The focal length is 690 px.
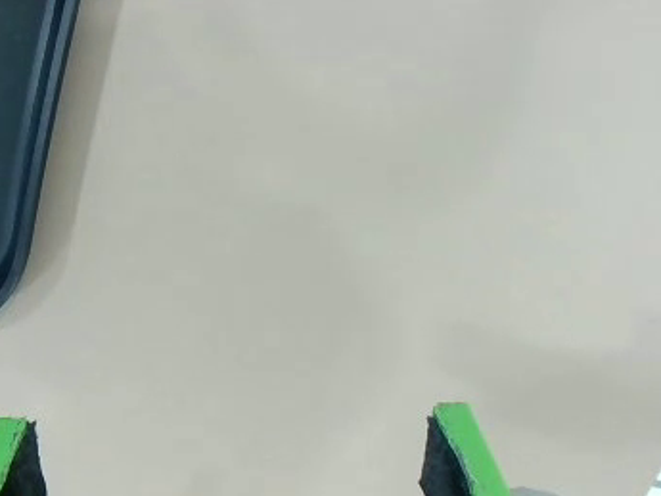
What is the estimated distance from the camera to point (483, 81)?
25.7 cm

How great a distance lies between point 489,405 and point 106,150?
19.2 cm

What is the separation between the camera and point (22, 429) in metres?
0.118

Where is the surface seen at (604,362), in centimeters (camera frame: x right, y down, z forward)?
(12.0, 4.9, 28.4)

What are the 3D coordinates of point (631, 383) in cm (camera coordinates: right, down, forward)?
(13.5, 6.0, 28.6)

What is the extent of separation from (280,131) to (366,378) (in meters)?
0.107

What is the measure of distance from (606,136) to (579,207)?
3.0 cm

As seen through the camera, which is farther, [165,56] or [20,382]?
[20,382]

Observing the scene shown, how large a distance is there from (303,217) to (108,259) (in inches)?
3.26

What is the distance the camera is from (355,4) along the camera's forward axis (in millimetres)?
250

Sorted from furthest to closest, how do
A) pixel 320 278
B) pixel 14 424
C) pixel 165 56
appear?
pixel 320 278
pixel 165 56
pixel 14 424

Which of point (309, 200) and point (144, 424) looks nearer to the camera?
point (309, 200)

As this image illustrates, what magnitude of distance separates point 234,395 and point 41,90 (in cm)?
15.0

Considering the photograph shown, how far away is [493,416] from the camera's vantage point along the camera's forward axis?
291mm

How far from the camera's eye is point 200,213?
10.65 inches

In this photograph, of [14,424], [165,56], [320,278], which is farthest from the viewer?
[320,278]

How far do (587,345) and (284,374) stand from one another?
0.130m

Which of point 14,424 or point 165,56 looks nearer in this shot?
point 14,424

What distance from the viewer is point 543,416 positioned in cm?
29.0

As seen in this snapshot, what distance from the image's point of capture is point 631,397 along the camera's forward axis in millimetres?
288

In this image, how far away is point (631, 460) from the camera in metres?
0.296

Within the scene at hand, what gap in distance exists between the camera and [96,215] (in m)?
0.272

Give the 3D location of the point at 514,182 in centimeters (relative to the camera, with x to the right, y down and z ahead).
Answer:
(7.3, -2.5, 26.6)
